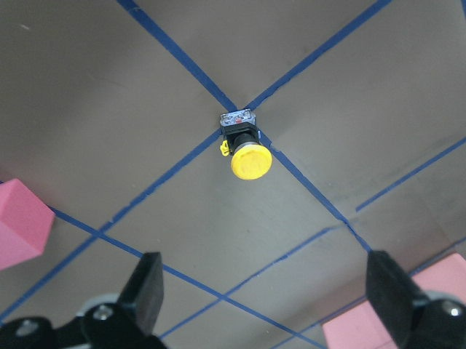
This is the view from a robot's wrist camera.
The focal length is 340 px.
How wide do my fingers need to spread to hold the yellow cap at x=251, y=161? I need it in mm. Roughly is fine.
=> 36mm
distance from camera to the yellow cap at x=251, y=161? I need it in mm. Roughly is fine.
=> 302mm
